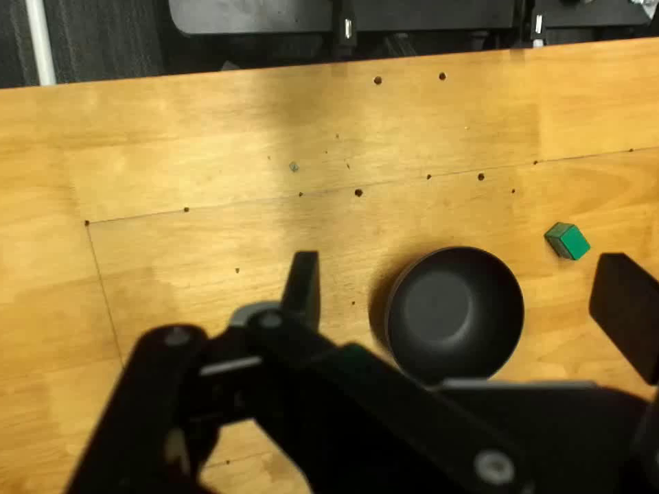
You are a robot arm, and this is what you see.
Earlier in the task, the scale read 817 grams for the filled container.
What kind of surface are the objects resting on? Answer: They are on a light wooden tabletop with small dark holes and thin lines on it.
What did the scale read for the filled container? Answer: 817 grams
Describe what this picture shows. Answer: A black gripper is held over a wooden table that has a round black bowl and a small green block on it.
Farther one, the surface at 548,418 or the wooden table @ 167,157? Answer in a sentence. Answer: Checking the surface at 548,418 against the wooden table @ 167,157, the farther from the camera turns out to be the wooden table @ 167,157.
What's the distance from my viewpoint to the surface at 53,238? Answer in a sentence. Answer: The distance from the camera to the surface at 53,238 is 0.556 meters.
